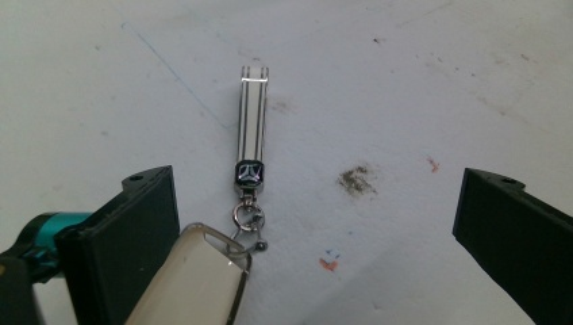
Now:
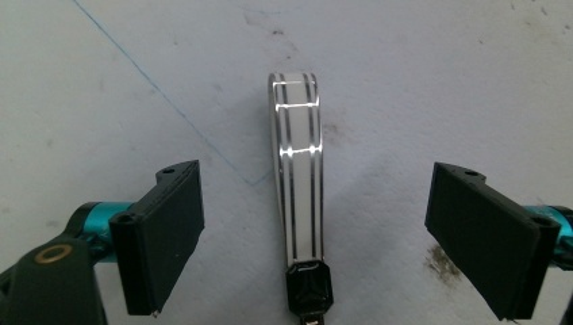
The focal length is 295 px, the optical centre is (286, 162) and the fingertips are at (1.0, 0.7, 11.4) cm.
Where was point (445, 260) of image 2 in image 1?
[351, 181]
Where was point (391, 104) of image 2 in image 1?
[324, 97]
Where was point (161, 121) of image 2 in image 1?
[163, 85]
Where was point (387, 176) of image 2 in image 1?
[316, 132]
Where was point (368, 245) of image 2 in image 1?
[297, 166]
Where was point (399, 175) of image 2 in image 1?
[324, 132]
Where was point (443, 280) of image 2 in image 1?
[349, 192]
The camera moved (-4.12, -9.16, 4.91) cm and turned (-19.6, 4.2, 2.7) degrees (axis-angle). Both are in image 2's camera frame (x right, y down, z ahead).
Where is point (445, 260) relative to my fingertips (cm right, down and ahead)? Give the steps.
In image 1: (351, 181)
Lens distortion: small
Without the rotation = (351, 181) rotated by (19.6, -4.2, -2.7) degrees = (329, 76)
Shift in y = 76 − 260 = -184 px
Pixels from centre = 76 − 162 = -86 px
Depth = (focal length × move down − pixels from centre × move ahead) ÷ shift = (295 × (-9.16) − (-86) × 4.91) ÷ (-184) = (-2702.2 − (-422.26)) ÷ (-184) = -2279.94 ÷ (-184) = 12.4 cm
Right of the camera = (x − centre x) × depth ÷ focal length = (445 − 286) × 12.4 ÷ 295 = 6.7 cm
Down from the camera = (y − centre y) × depth ÷ focal length = (260 − 162) × 12.4 ÷ 295 = 4.1 cm
From the fingertips = (right, down, depth) − fingertips = (6.7, 4.1, 12.4) − (1.0, 0.7, 11.4) = (5.7, 3.4, 1.0) cm
Between the fingers? no
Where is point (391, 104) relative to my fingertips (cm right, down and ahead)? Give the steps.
In image 1: (324, 97)
Lens distortion: small
Without the rotation = (324, 97) rotated by (19.6, -4.2, -2.7) degrees = (300, -23)
Shift in y = -23 − 104 = -127 px
Pixels from centre = -23 − 162 = -185 px
Depth = (focal length × move down − pixels from centre × move ahead) ÷ shift = (295 × (-9.16) − (-185) × 4.91) ÷ (-127) = (-2702.2 − (-908.35)) ÷ (-127) = -1793.85 ÷ (-127) = 14.1 cm
Right of the camera = (x − centre x) × depth ÷ focal length = (391 − 286) × 14.1 ÷ 295 = 5.0 cm
Down from the camera = (y − centre y) × depth ÷ focal length = (104 − 162) × 14.1 ÷ 295 = -2.8 cm
From the fingertips = (right, down, depth) − fingertips = (5.0, -2.8, 14.1) − (1.0, 0.7, 11.4) = (4.0, -3.5, 2.7) cm
Between the fingers? no
